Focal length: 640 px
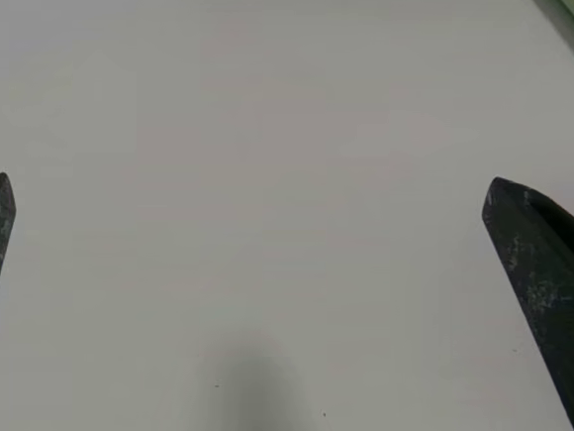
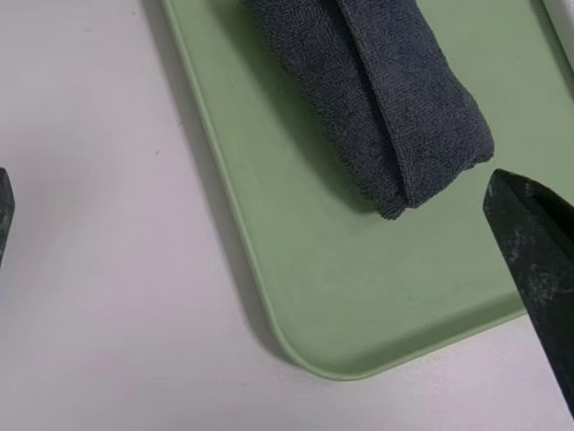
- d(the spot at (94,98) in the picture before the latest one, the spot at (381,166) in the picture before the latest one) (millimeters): 135
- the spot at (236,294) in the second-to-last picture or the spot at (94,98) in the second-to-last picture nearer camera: spot at (236,294) in the second-to-last picture
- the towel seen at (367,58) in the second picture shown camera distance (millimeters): 250
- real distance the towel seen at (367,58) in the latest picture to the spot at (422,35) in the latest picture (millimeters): 31
